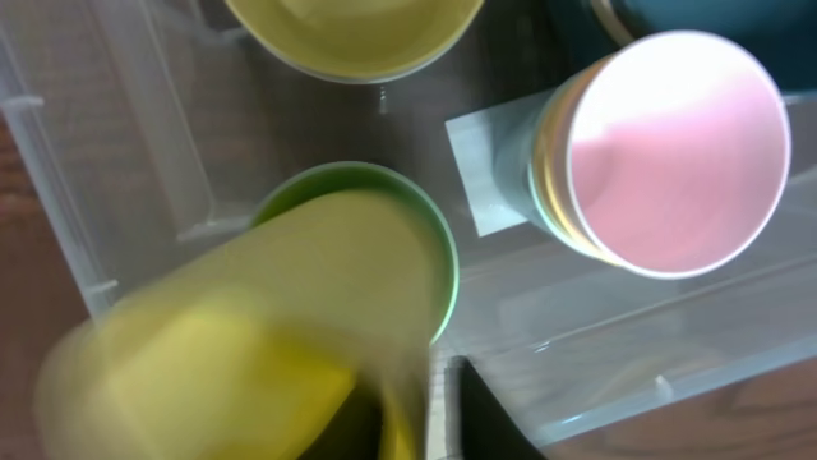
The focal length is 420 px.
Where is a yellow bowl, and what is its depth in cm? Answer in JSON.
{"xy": [345, 31], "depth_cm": 20.8}
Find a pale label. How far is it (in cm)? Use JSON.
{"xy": [479, 166], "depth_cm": 24.7}
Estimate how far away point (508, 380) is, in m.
0.270
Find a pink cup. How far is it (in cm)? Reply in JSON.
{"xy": [675, 152], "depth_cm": 17.1}
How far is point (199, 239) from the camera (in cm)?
24.3
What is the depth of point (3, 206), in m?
0.231
